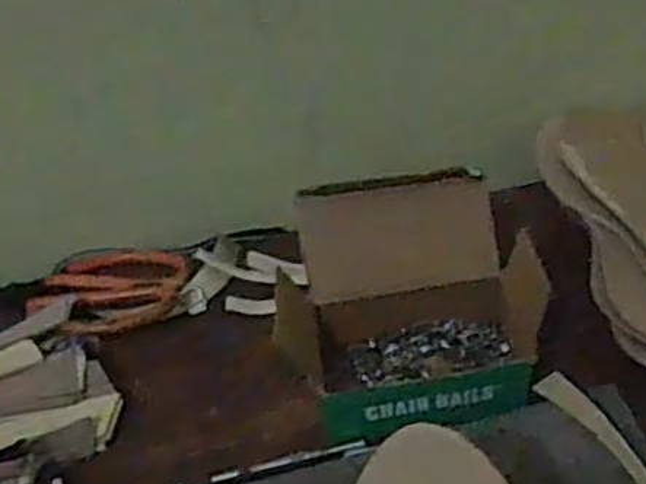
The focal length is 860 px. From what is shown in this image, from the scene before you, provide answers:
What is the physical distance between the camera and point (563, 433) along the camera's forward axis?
1.579 ft

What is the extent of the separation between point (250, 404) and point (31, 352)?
13.7 centimetres

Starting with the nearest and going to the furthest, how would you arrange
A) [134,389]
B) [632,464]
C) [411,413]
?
1. [632,464]
2. [411,413]
3. [134,389]

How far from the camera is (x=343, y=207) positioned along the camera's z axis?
53.5 cm

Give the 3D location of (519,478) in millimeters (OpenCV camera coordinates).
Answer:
(107, 128, 467)

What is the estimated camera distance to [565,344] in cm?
54.9

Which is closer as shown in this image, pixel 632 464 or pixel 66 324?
pixel 632 464

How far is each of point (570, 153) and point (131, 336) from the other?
0.323 metres

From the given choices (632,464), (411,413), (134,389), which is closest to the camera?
(632,464)

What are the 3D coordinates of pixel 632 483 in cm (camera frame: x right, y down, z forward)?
(16.2, 12.7, 44.5)

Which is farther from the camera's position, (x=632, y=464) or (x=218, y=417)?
(x=218, y=417)

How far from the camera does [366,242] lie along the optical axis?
0.536 metres

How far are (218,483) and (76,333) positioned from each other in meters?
0.139

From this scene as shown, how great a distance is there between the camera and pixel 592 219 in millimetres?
554

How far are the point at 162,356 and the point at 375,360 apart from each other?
0.461ft

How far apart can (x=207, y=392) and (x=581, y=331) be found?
0.238 metres

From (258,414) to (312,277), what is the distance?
8.7 cm

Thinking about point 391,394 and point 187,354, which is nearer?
point 391,394

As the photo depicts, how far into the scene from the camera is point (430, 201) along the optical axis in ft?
1.756

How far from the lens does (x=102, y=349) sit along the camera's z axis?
23.32 inches

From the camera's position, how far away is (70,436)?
0.522 metres

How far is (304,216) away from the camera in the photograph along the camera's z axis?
0.533 meters

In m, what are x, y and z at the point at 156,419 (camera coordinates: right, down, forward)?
(-0.097, 0.104, 0.538)
